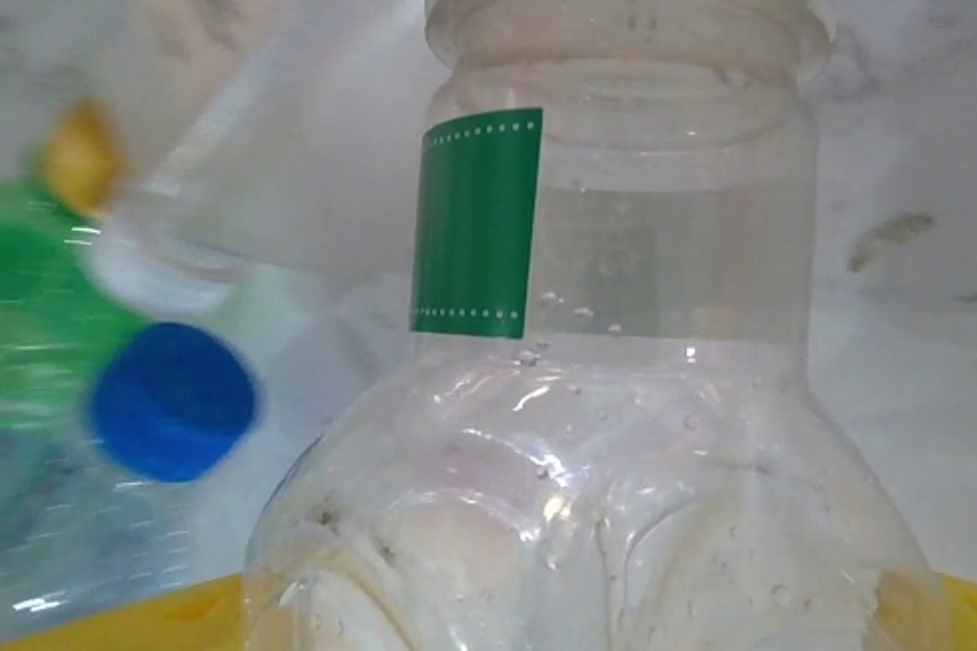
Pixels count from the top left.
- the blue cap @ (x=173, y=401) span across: 3 cm
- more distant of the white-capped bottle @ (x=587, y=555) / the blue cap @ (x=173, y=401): the blue cap
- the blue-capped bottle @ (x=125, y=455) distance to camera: 16 cm
